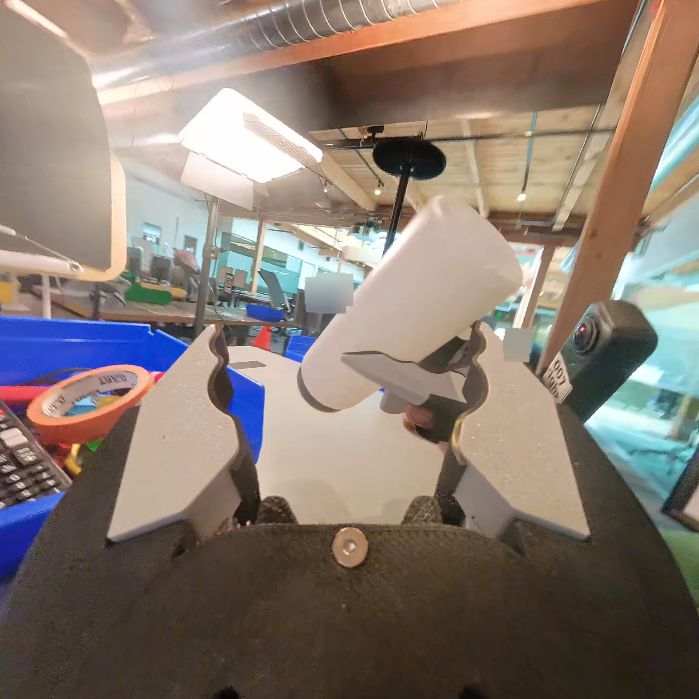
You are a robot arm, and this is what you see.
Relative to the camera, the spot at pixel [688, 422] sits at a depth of 3.29 m.
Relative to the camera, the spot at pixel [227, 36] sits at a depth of 2.05 m.
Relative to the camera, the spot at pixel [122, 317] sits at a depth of 1.55 m.
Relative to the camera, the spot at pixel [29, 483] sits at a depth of 0.20 m.
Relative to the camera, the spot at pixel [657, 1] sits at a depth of 1.34 m.
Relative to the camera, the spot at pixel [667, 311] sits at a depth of 3.62 m.
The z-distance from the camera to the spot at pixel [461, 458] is 0.07 m.
